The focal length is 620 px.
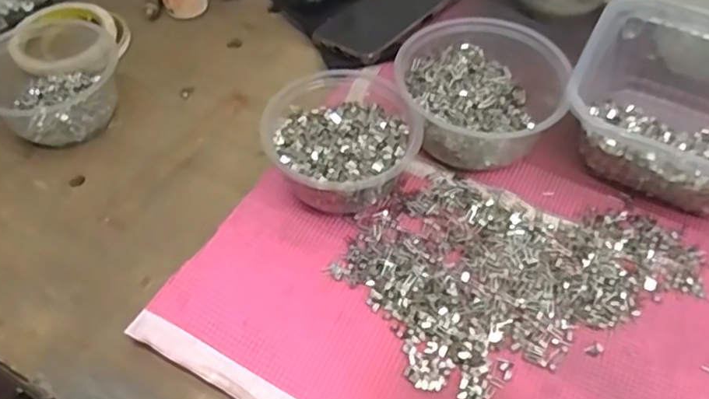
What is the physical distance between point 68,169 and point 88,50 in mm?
124

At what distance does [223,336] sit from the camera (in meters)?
0.41

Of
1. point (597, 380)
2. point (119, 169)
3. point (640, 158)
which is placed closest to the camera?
point (597, 380)

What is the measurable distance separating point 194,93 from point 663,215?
16.07 inches

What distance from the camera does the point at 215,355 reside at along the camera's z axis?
1.325 feet

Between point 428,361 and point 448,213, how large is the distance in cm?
12.0

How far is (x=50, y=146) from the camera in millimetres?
516

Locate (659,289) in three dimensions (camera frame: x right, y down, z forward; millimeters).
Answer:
(214, 63, 434)

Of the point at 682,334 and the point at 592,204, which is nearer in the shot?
the point at 682,334

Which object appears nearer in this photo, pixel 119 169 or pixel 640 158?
pixel 640 158

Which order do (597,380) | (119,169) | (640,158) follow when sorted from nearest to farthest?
(597,380) → (640,158) → (119,169)

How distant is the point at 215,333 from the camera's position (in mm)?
414

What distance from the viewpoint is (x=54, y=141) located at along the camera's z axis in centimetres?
51.5

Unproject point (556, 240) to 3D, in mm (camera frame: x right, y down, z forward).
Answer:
(149, 30, 456)

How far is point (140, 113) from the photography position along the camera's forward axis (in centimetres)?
54.6

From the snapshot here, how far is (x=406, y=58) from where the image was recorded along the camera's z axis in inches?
19.45

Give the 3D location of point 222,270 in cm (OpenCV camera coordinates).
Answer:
(-9.4, 5.1, 44.1)

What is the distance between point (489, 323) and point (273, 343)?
0.476ft

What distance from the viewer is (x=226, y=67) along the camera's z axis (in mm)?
590

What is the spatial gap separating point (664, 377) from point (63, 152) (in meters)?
0.49

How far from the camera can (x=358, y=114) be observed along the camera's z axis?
0.48 metres

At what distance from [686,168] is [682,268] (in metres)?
0.07

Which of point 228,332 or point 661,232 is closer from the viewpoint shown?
point 228,332
